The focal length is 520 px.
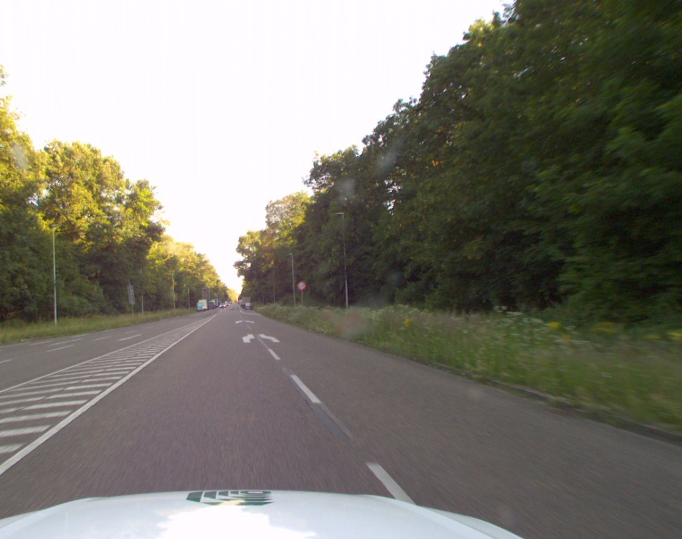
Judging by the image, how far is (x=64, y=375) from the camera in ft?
35.8

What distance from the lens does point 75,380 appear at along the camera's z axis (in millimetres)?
9924

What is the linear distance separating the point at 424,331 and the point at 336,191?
3606cm

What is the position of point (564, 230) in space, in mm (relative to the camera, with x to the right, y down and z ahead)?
(6248, -1072, 17198)

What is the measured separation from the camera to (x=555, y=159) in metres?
18.1

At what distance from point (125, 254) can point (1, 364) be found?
146 ft

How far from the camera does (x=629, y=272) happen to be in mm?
14528

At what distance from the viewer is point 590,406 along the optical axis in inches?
294

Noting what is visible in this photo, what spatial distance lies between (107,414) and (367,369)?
267 inches

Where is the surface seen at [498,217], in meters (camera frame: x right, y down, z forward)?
(5.45, -1.83, 20.96)

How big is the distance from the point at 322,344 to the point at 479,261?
307 inches

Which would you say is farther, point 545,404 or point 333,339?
point 333,339

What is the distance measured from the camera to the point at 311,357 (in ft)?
48.7

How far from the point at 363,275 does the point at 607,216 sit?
2829 centimetres

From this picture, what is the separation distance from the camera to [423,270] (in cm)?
3617

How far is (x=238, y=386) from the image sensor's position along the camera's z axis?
31.3 feet

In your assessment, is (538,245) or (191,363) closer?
(191,363)

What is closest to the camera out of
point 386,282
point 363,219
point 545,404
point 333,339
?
point 545,404

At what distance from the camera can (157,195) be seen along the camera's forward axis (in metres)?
58.5

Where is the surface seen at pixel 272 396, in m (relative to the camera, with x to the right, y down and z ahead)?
(-1.20, 2.12, 8.59)

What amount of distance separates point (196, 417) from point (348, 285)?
4029 centimetres

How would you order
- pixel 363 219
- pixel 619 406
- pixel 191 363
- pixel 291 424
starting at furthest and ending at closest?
1. pixel 363 219
2. pixel 191 363
3. pixel 619 406
4. pixel 291 424

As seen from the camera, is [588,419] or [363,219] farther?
[363,219]
